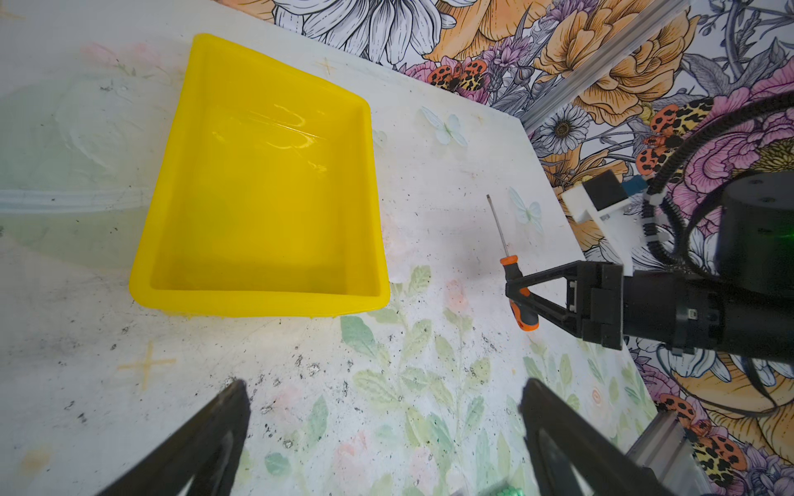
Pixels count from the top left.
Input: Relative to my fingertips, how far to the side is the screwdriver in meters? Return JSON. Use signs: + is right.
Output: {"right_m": 0.154}
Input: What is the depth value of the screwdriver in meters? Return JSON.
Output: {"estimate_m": 0.306}
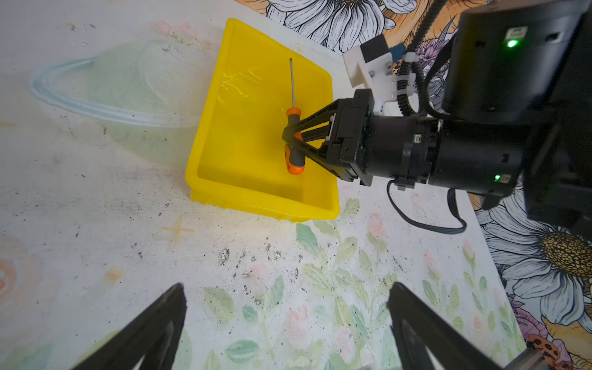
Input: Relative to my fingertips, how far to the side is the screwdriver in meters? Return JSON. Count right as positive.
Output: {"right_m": 0.009}
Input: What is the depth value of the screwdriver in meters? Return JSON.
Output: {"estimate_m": 0.250}
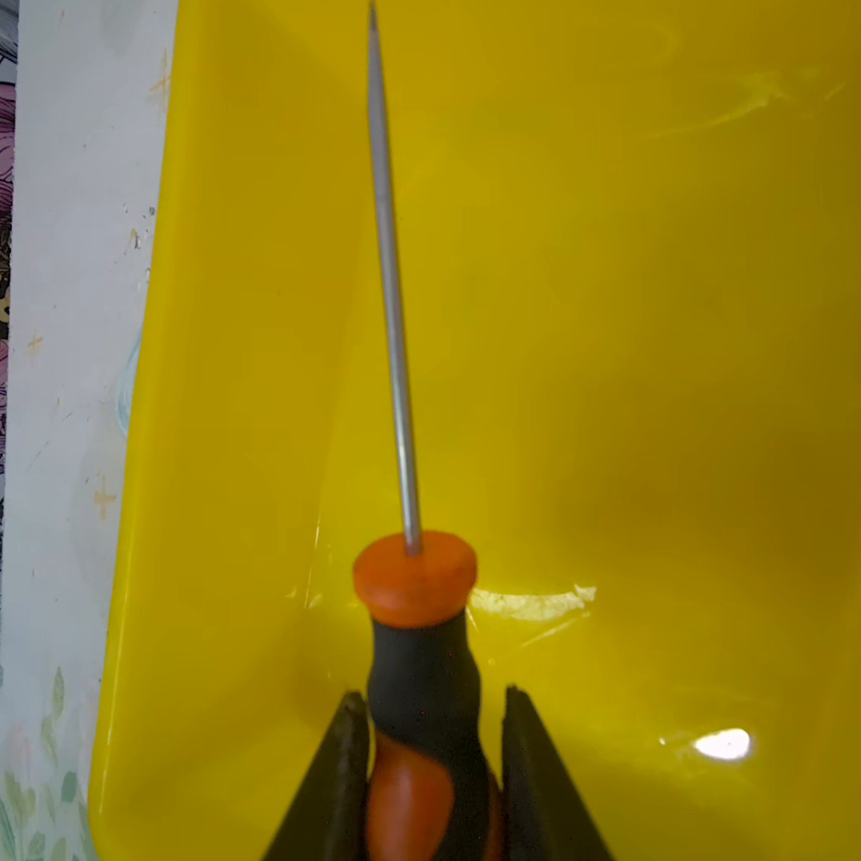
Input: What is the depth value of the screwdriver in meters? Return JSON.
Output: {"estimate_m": 0.073}
